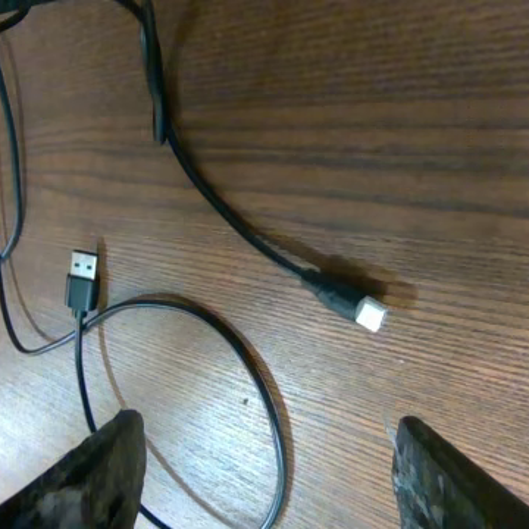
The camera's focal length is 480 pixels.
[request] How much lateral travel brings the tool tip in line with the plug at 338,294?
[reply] 1.9cm right
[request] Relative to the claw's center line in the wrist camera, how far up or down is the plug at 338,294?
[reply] 0.3cm up
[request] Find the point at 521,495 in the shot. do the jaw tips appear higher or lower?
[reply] higher
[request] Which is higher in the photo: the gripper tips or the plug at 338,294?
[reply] the plug at 338,294
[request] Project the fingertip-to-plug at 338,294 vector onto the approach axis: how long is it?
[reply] 5.5cm
